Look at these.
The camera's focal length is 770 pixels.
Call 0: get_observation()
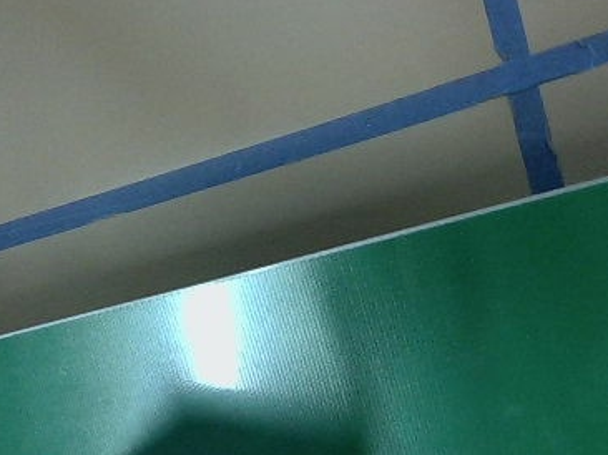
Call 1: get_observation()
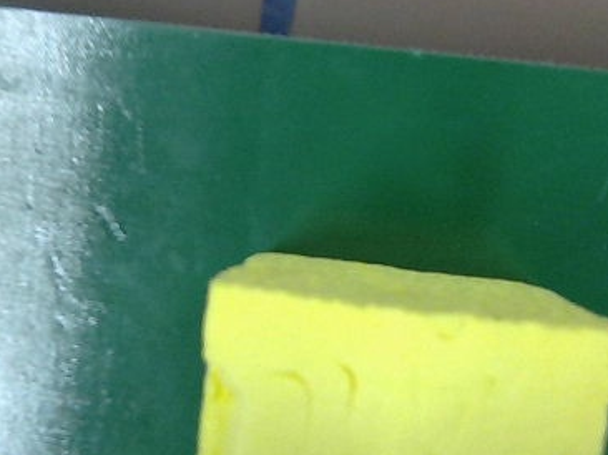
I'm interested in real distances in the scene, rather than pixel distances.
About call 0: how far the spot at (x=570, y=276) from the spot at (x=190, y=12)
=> 170 millimetres.
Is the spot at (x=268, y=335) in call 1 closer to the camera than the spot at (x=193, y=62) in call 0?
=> Yes.
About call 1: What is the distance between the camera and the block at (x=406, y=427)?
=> 119 millimetres.
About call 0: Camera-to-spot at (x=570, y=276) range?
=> 183 millimetres.
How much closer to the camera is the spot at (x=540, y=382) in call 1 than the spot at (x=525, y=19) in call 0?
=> 130 millimetres.
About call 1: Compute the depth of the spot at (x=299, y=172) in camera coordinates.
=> 169 millimetres.
